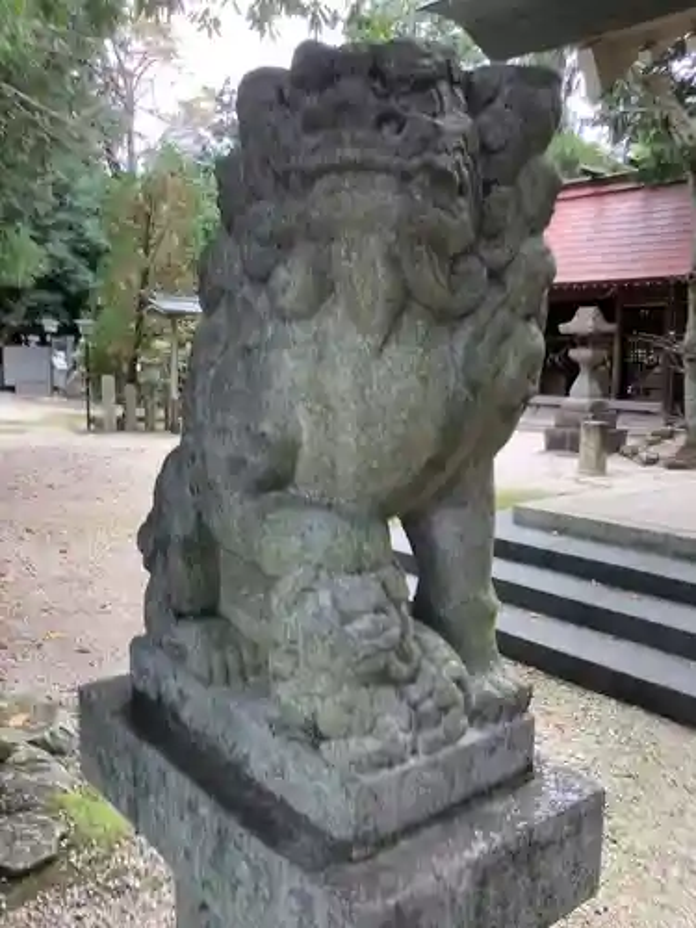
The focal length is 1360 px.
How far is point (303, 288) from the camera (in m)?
1.58
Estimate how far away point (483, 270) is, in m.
1.59
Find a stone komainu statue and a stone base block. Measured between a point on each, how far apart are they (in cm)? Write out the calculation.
Stone komainu statue: at (357, 392), depth ≈ 157.8 cm
Stone base block: at (305, 765), depth ≈ 157.2 cm
Difference in the image plane ≈ 43.5 cm
Depth difference = 157.8 - 157.2 = 0.6 cm
Straight-line distance = √(difference in the image plane² + depth difference²) = √(43.5² + 0.6²) = 43.5 cm
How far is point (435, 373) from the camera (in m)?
1.58
